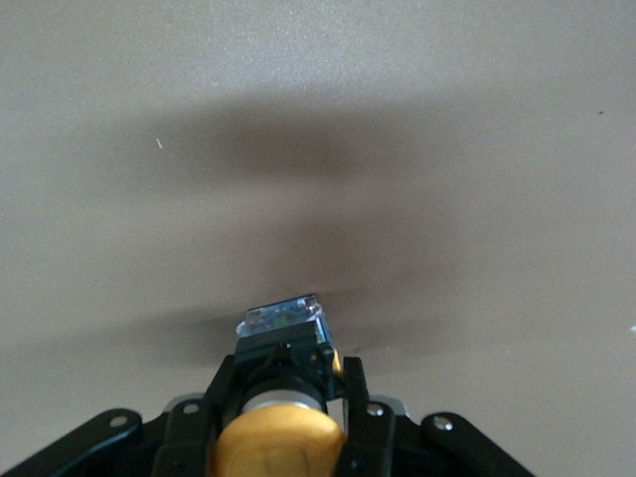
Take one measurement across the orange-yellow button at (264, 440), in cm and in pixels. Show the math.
Real size ~ 3.4 cm
Opposite edges: (219, 440), (344, 440)
Size in the image = 344 - 219 = 125 px
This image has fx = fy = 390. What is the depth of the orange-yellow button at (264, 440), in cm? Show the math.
Distance from the camera = focal length * real size / size in the image = 390 * 3.4 / 125 = 10.6 cm
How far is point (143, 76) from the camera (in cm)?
14.1
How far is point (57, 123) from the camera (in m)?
0.15
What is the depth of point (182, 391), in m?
0.19
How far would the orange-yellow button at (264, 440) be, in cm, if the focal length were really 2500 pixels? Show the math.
Distance from the camera = focal length * real size / size in the image = 2500 * 3.4 / 125 = 68.0 cm
